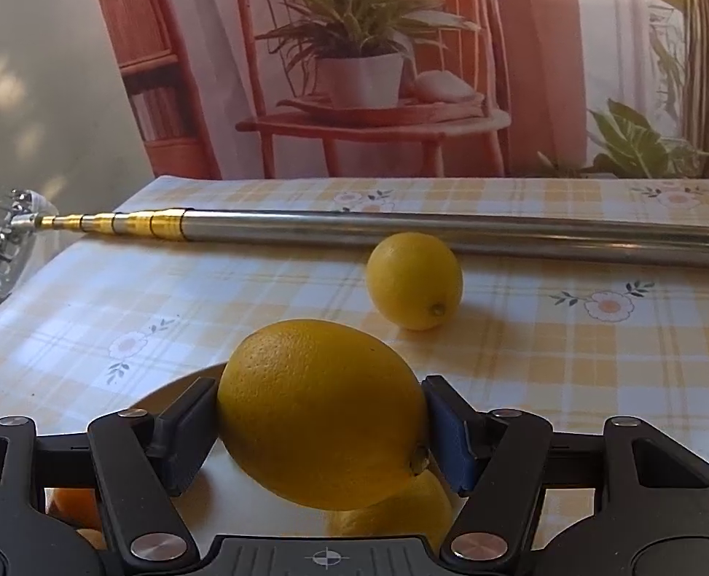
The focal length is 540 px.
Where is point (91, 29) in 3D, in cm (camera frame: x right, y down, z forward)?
(-62.1, -61.2, 109.2)

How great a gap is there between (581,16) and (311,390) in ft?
2.238

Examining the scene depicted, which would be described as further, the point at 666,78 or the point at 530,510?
the point at 666,78

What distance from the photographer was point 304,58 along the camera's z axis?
0.809m

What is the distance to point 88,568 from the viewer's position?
1.97 inches

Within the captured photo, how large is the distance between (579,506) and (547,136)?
63.6cm

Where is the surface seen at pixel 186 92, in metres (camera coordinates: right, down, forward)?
(-0.306, -0.357, 0.931)

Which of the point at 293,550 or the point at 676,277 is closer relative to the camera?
the point at 293,550

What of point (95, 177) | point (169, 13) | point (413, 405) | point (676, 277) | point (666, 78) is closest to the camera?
point (413, 405)

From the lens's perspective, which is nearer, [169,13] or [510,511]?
[510,511]

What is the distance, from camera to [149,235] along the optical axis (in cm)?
50.3

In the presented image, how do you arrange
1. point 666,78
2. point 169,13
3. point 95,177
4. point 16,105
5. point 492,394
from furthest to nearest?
point 95,177
point 16,105
point 169,13
point 666,78
point 492,394

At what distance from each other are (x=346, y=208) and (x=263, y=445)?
38.6cm

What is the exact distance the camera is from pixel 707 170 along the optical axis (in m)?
0.624

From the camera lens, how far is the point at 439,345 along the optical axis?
0.318m

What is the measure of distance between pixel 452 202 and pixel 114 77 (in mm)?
1058

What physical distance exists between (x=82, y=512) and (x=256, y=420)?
15.7 cm

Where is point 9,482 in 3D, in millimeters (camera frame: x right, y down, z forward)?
(-48, 28, 63)

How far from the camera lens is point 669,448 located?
80 mm

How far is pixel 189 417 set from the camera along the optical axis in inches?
4.40

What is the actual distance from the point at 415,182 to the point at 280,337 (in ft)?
1.346

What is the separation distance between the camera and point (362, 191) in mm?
520

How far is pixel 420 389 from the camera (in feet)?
0.429
